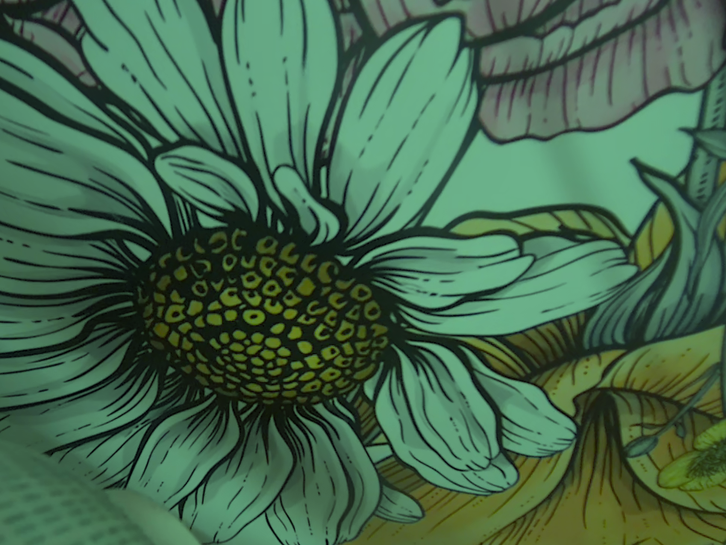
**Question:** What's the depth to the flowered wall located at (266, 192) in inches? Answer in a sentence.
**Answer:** In camera coordinates, the flowered wall located at (266, 192) has a depth of 6.7 in.

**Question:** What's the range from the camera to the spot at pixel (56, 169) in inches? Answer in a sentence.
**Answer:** The spot at pixel (56, 169) appears at a camera distance of 5.7 in.

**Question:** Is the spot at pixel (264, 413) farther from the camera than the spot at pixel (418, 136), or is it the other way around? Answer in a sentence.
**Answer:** Of the spot at pixel (264, 413) and the spot at pixel (418, 136), the more remote from the camera is the spot at pixel (264, 413).

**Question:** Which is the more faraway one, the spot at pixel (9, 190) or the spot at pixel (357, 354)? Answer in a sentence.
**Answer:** Comparing how far the spot at pixel (9, 190) and the spot at pixel (357, 354) are from the camera, the farther is the spot at pixel (357, 354).

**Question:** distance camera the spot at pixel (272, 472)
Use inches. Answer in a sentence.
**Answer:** The spot at pixel (272, 472) lies at roughly 9.7 in from the camera.

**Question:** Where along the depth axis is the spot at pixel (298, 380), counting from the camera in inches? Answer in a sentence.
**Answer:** The picture puts the spot at pixel (298, 380) at a depth of 8.5 in.

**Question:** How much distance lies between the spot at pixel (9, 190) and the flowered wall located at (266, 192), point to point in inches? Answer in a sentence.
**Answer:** A straight line from the spot at pixel (9, 190) to the flowered wall located at (266, 192) would be 3.3 in long.

